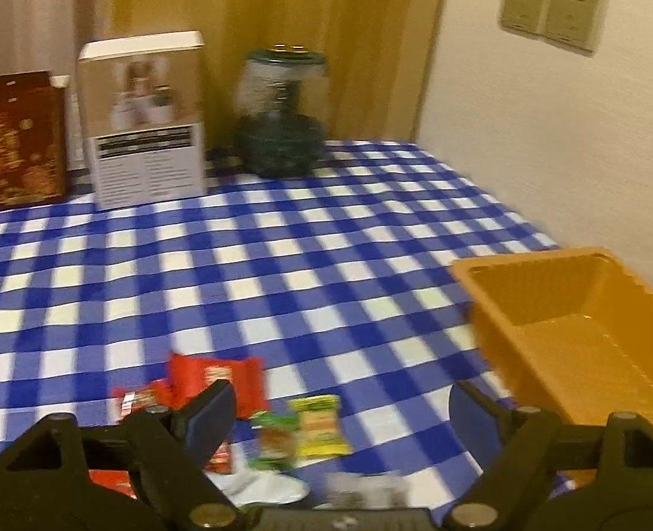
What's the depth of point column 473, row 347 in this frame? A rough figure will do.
14 in from the camera.
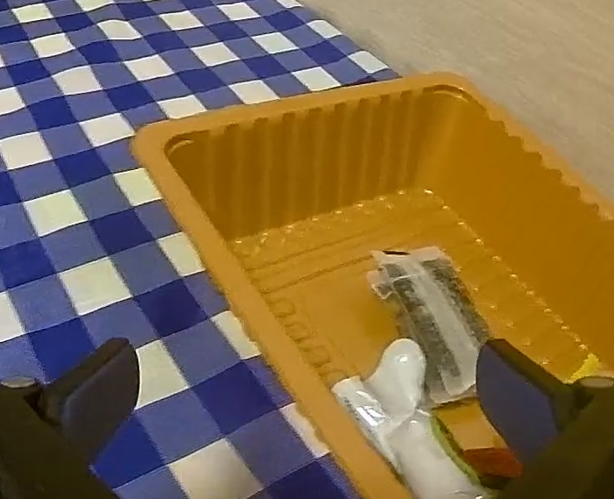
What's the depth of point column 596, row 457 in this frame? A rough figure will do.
3 in from the camera.
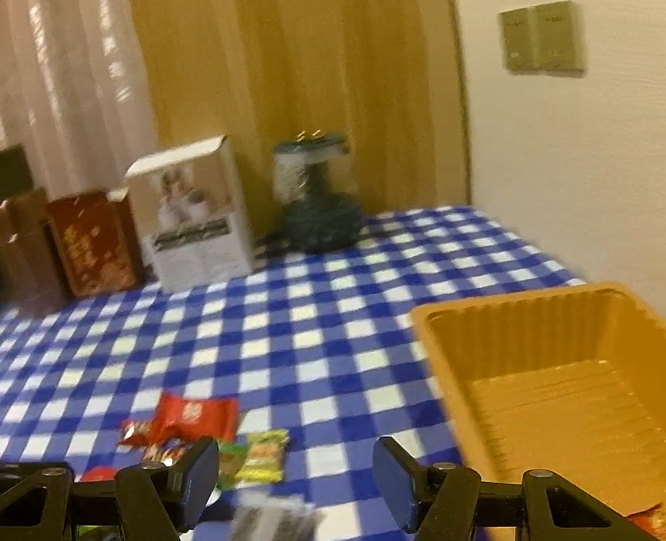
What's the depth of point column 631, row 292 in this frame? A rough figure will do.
13 in from the camera.
